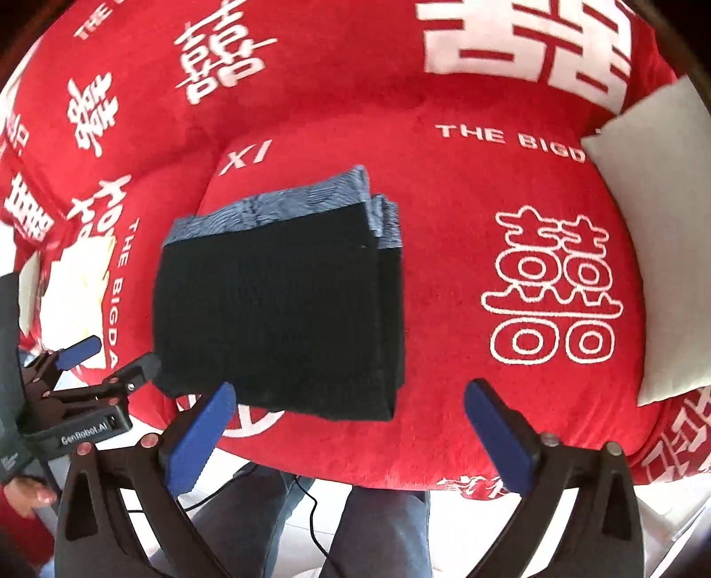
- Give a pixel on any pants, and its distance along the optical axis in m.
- (276, 311), 0.213 m
